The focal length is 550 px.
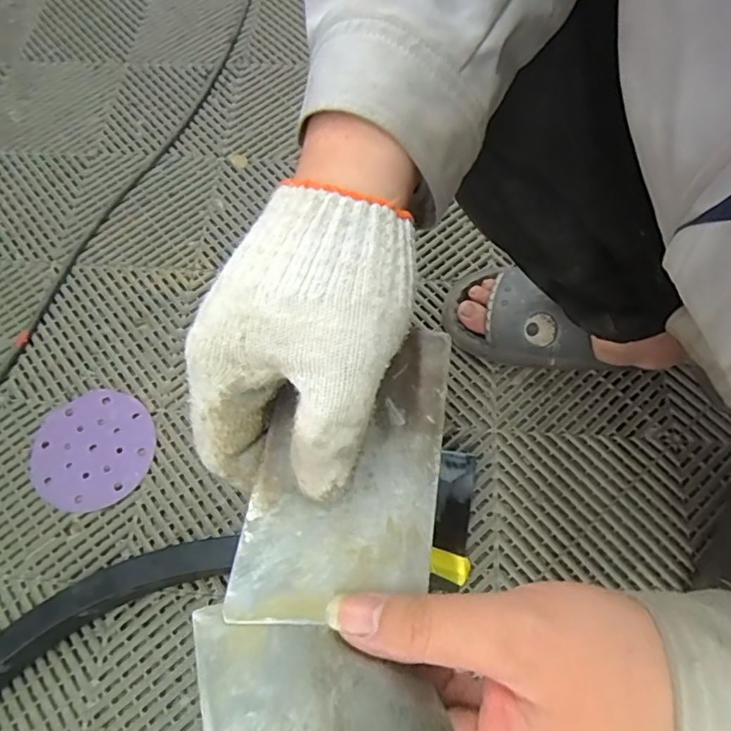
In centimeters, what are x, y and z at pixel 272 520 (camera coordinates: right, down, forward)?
(-3.7, 6.1, 21.8)

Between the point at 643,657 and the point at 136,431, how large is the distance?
0.590 metres

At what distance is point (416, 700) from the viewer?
0.183 metres

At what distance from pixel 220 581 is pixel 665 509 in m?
0.475

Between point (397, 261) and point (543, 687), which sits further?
point (397, 261)

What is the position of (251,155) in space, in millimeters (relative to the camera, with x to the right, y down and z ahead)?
(-167, -307, 804)

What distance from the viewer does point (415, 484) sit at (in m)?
0.231

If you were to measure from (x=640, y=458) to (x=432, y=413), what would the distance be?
46.0 cm

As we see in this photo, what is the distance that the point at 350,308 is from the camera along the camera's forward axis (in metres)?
0.192

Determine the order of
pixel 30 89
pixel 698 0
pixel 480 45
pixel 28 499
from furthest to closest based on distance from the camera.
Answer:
pixel 30 89 → pixel 28 499 → pixel 480 45 → pixel 698 0

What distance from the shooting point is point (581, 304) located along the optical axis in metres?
0.527

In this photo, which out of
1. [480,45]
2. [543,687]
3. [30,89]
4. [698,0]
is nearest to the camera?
[543,687]

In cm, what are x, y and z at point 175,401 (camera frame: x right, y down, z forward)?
(-22.9, 4.4, 66.5)

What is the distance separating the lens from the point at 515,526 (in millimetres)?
590

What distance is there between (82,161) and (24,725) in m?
0.696

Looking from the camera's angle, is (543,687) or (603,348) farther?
(603,348)

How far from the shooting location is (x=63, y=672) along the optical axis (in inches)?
21.33

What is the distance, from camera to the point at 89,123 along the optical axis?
0.820m

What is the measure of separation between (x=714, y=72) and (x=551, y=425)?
0.484m

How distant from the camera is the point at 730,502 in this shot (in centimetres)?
57.6

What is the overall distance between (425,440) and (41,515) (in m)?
0.542

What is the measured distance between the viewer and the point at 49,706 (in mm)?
530

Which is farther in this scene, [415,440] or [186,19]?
[186,19]
